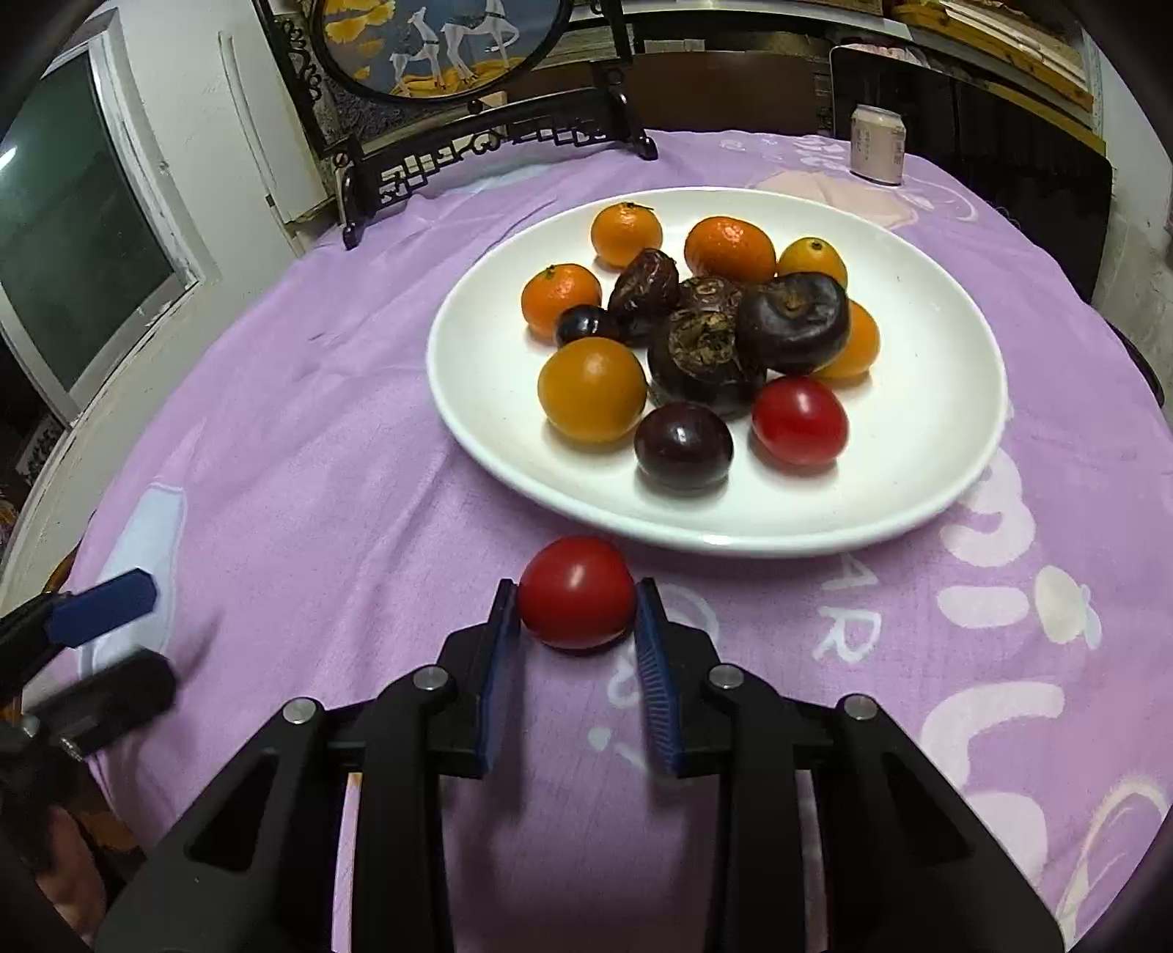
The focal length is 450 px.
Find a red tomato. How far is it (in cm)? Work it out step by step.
Position in the image: (576, 594)
Endpoints: (518, 593), (634, 593)
Span in pixels = 634 − 518 = 116 px
True span ≈ 3.0 cm
Distance = focal length × true span / span in pixels = 450 × 3.0 / 116 = 11.6 cm
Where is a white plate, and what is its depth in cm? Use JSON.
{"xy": [926, 418], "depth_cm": 13.6}
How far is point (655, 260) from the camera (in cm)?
17.0
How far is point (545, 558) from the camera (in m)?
0.117
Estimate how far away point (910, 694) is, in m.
0.094
